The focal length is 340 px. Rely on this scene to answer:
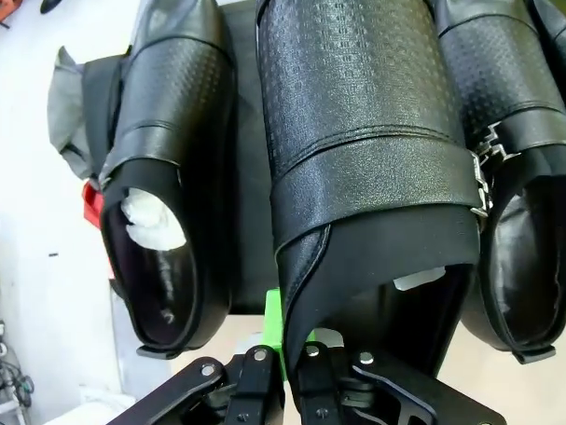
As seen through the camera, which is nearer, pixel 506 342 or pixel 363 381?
pixel 363 381

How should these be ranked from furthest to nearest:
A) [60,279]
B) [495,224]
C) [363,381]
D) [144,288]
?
[60,279]
[144,288]
[495,224]
[363,381]

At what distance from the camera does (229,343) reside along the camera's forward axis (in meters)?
0.335

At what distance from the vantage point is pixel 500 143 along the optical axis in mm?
143

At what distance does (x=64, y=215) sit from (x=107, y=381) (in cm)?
87.2

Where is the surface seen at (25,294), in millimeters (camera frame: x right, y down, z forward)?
(-1525, 479, 1554)

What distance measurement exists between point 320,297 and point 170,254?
0.535 ft

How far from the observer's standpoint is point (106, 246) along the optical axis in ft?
0.637

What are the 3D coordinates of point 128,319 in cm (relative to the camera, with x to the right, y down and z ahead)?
(-70.3, 48.0, 137.8)

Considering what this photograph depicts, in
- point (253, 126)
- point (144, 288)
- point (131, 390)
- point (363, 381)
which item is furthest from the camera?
point (131, 390)

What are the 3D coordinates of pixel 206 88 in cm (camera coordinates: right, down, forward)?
(-4.8, -7.7, 19.8)

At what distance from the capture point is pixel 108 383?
1.390m

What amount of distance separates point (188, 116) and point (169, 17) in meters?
0.090

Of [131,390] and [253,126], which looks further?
[131,390]

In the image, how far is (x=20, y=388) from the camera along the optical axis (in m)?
1.548

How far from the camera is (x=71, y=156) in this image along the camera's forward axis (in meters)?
0.668

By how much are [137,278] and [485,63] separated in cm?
26.4

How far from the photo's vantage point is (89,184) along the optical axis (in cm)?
80.1

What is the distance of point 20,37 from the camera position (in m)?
1.784

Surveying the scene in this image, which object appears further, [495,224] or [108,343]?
[108,343]

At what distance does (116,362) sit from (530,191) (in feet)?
5.602

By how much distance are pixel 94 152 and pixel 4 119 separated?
1.956 metres

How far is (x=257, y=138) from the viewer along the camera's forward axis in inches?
9.76
